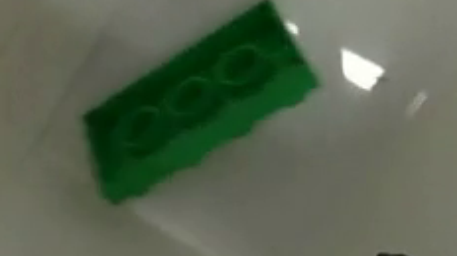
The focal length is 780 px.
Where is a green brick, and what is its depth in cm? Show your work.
Pixel: (205, 97)
Edges: (92, 165), (294, 42)
Apparent size = sqrt((294 - 92)^2 + (165 - 42)^2) = 237 px
Actual size ≈ 6.5 cm
Depth = focal length * actual size / apparent size = 780 * 6.5 / 237 = 21.4 cm
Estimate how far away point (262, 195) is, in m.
0.233
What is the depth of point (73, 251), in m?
0.209
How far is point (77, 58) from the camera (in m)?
0.225
